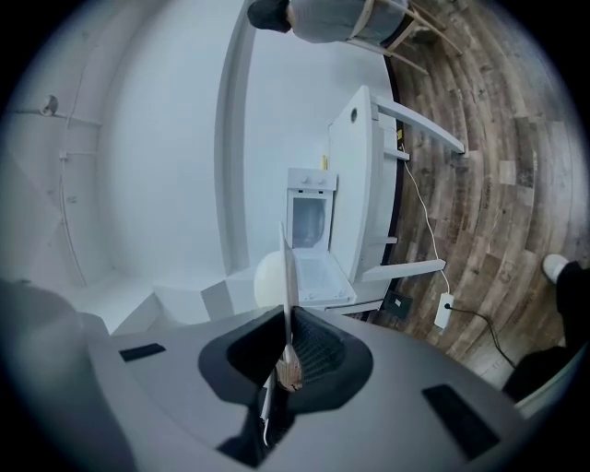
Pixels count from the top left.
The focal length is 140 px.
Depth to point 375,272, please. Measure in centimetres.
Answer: 59.1 centimetres
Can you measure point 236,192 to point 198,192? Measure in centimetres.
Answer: 27.2 centimetres
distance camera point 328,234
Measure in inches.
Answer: 30.6 inches
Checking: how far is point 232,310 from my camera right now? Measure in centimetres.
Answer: 108.2 centimetres
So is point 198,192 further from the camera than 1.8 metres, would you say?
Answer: Nope
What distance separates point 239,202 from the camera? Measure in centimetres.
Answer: 100.3 centimetres
